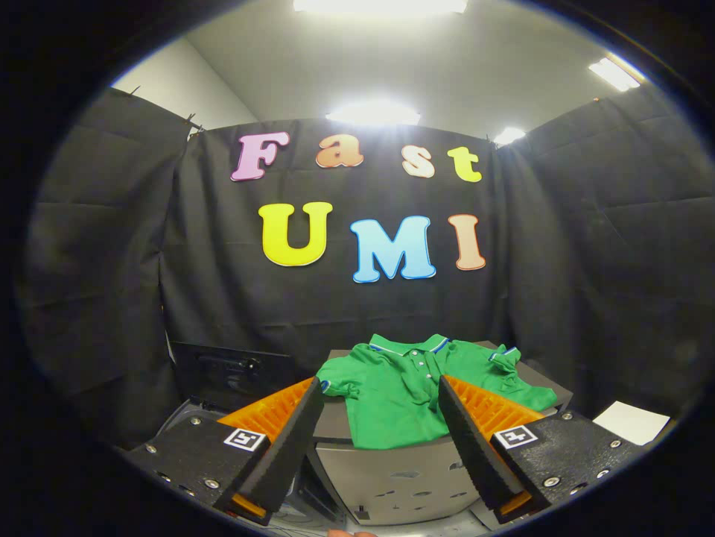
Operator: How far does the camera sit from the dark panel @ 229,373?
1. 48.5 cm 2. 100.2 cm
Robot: 1. 48.5 cm
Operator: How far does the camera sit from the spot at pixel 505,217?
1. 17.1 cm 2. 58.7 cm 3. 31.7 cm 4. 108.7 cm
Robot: 4. 108.7 cm
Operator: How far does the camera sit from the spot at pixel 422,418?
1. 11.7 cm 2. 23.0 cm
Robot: 2. 23.0 cm
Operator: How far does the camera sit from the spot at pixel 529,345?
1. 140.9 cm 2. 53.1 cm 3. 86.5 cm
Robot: 3. 86.5 cm
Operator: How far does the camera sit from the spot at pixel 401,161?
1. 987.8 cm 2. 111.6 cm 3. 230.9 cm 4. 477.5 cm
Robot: 2. 111.6 cm
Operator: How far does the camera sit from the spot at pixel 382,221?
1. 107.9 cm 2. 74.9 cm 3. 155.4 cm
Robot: 1. 107.9 cm
